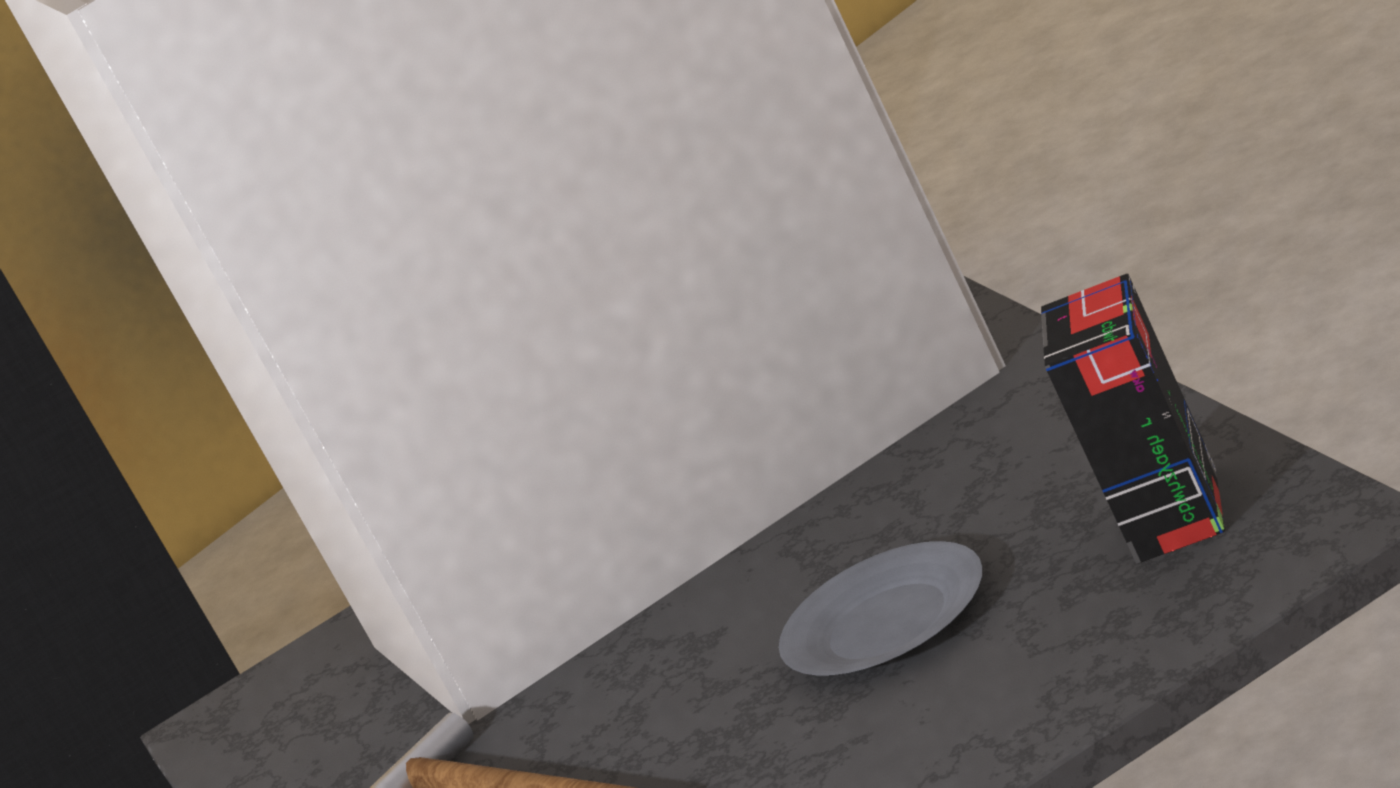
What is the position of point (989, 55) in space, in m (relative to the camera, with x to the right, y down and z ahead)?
(0.442, -0.517, 5.647)

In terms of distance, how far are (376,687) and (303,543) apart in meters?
2.30

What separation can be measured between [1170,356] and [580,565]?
1.85 meters

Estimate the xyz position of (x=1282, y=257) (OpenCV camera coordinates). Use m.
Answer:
(0.726, -0.170, 4.610)

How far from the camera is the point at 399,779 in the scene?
8.885 ft

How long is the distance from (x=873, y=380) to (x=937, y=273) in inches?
3.80

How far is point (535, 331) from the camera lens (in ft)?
8.97

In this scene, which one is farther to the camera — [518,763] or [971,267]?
[971,267]

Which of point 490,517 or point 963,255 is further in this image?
point 963,255

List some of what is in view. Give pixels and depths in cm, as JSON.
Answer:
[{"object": "box", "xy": [1131, 418], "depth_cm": 249.9}]

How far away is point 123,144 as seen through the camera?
2644mm

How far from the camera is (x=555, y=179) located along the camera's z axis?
2.71 meters

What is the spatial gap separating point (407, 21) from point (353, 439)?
0.31 meters

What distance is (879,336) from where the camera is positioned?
9.364 ft

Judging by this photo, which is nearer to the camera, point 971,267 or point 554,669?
point 554,669

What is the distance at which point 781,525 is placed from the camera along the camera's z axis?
2.84m

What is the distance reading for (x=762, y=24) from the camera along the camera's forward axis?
2.76 metres

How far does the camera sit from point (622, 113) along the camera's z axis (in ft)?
8.94
